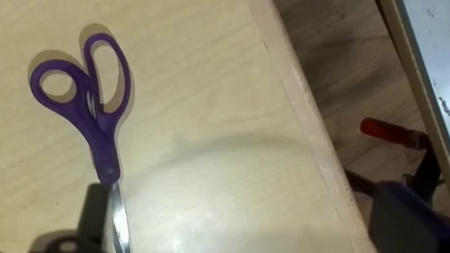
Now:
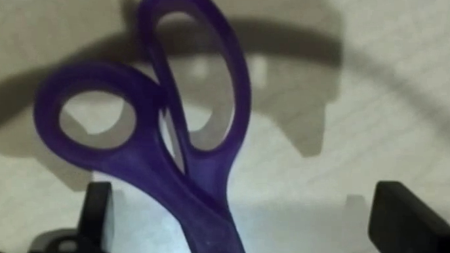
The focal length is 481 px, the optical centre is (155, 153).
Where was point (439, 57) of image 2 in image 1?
[206, 57]
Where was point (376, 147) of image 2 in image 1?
[177, 103]
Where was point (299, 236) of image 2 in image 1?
[140, 150]
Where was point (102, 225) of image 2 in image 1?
on the gripper
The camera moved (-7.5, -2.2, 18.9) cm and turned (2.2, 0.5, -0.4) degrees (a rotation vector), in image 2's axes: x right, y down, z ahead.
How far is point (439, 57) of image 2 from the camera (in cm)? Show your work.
Same point in image 1: (206, 57)
Lens distortion: small
Without the rotation = (206, 57) rotated by (-2.2, -0.5, 0.4) degrees = (202, 76)
Parallax in x = 202 - 439 = -237 px
Pixels from centre = 202 - 155 = 47 px
Depth = (focal length · move right - pixels from centre · move ahead) / parallax = (481 · (-7.5) - 47 · 18.9) / (-237) = (-3607.5 - 888.3) / (-237) = -4495.8 / (-237) = 19.0 cm
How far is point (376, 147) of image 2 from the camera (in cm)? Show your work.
Same point in image 1: (177, 103)
Lens distortion: small
Without the rotation = (177, 103) rotated by (-2.2, -0.5, 0.4) degrees = (173, 122)
Parallax in x = 173 - 376 = -203 px
Pixels from centre = 173 - 155 = 18 px
Depth = (focal length · move right - pixels from centre · move ahead) / parallax = (481 · (-7.5) - 18 · 18.9) / (-203) = (-3607.5 - 340.2) / (-203) = -3947.7 / (-203) = 19.4 cm
